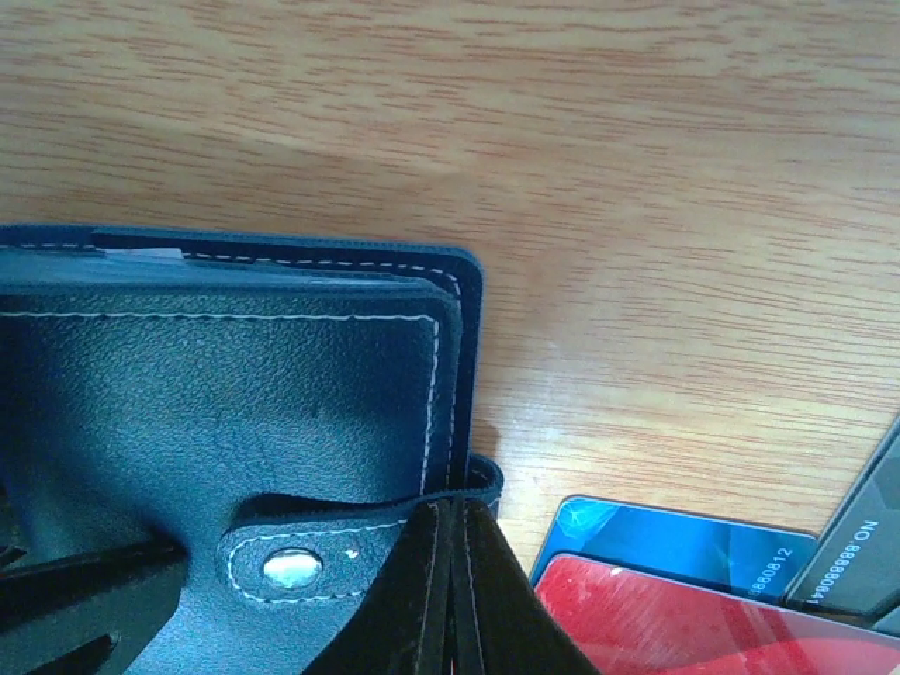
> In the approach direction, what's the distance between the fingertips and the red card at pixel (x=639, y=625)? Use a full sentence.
Along the tool axis, the red card at pixel (x=639, y=625) sits beyond the tool tip by 13mm.
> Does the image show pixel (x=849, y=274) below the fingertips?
No.
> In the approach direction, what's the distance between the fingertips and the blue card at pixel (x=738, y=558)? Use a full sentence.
Along the tool axis, the blue card at pixel (x=738, y=558) sits beyond the tool tip by 12mm.
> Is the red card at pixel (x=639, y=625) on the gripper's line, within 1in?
no
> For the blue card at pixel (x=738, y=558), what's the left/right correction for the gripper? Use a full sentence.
To line the gripper up with the blue card at pixel (x=738, y=558), it needs to move 61mm right.
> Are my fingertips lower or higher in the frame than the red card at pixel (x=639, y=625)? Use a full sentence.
The fingertips are higher in the frame.
